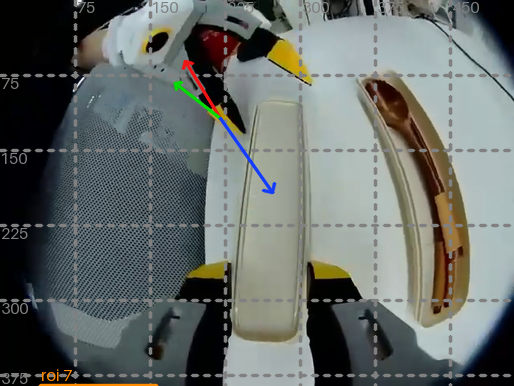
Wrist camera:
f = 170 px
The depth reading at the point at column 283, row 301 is 4 in.
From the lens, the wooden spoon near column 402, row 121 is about 4 in away.
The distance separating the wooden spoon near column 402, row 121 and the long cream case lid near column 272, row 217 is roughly 6 in.
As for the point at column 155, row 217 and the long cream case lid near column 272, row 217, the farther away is the point at column 155, row 217.
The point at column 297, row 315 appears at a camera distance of 4 in.
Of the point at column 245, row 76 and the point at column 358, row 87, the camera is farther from the point at column 245, row 76.
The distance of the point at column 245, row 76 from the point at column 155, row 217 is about 11 in.
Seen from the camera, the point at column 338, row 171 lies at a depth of 5 in.
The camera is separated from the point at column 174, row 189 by 8 in.
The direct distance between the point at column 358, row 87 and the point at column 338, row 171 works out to 4 in.
